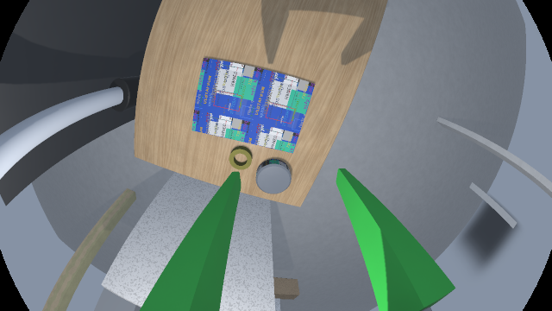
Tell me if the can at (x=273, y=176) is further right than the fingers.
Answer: no
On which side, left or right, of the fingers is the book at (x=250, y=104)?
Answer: left
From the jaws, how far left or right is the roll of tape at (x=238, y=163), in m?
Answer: 0.100 meters to the left
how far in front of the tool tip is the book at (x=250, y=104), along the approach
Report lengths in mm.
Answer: approximately 255 millimeters
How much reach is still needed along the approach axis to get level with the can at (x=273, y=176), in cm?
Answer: approximately 22.8 centimeters
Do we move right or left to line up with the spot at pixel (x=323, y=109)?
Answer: right
